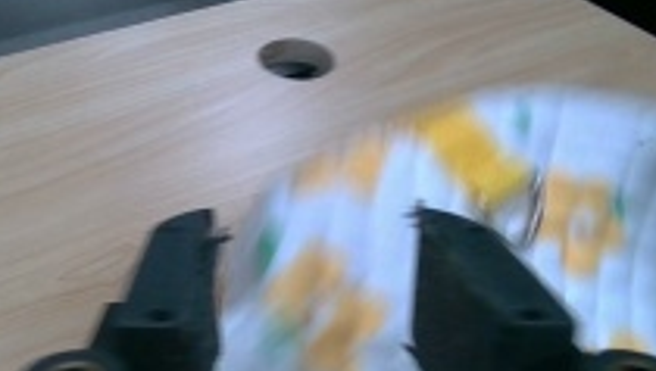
The image puts pixel [117, 35] at a depth of 0.433 meters.
From the viewpoint of this photo, pixel [501, 67] is 0.459 meters away.
The distance from the camera to pixel [482, 338] is 0.076 meters.
Pixel [60, 316] lies at roughly 0.266 meters from the camera.
The real-world distance between pixel [117, 35] and pixel [482, 338] is approximately 0.405 meters.
Measured point to point, pixel [60, 316] and pixel [17, 132] are 0.131 meters apart.
